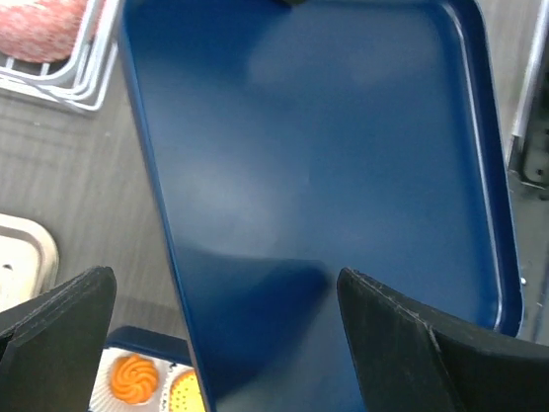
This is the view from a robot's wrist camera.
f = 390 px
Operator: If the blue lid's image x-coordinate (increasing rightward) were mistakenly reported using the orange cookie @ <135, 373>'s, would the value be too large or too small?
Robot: too small
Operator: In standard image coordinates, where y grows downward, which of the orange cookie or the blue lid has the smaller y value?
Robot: the blue lid
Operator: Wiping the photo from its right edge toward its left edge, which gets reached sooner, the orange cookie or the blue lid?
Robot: the blue lid
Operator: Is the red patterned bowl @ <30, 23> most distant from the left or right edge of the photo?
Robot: right
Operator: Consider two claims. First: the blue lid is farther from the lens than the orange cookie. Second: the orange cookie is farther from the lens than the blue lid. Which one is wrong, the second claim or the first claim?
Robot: the first claim
